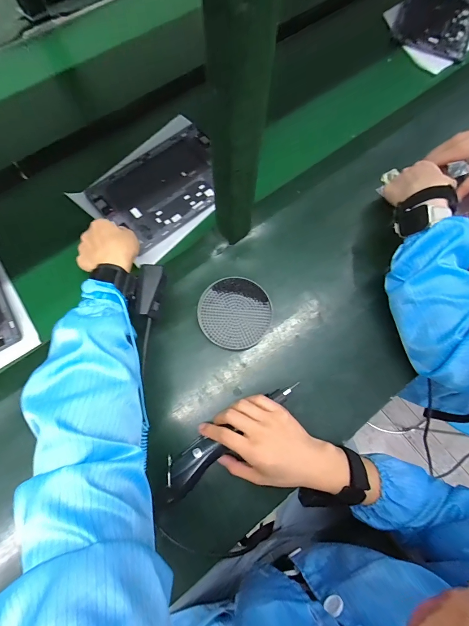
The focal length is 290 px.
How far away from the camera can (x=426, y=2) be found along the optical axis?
0.683 m

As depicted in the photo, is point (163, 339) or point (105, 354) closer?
point (105, 354)

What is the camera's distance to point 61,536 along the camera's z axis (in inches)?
8.21

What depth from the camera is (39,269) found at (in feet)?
1.662

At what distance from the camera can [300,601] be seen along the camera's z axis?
0.282 metres

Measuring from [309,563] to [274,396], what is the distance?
0.653 feet

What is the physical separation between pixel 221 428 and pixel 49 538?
20.1 centimetres

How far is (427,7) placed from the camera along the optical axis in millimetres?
674

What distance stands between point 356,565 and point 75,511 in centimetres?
29.7

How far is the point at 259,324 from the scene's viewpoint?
0.458m

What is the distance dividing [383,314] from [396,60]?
1.932ft

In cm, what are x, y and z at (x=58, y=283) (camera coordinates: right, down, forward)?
(-30.2, -5.1, 49.7)

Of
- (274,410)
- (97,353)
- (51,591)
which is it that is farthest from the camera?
(274,410)

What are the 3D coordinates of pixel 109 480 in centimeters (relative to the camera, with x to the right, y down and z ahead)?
(-10.5, 14.1, 24.4)

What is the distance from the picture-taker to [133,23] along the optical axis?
74.6 cm

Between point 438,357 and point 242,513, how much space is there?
345 millimetres

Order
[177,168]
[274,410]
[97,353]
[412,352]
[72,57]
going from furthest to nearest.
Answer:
[72,57]
[177,168]
[412,352]
[274,410]
[97,353]

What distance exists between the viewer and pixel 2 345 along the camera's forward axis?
44.3cm

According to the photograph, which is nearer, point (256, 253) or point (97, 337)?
point (97, 337)

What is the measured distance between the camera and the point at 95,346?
287mm

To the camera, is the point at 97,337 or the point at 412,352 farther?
the point at 412,352

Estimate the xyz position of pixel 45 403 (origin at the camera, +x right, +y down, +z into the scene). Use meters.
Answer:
(-0.169, 0.080, 0.259)
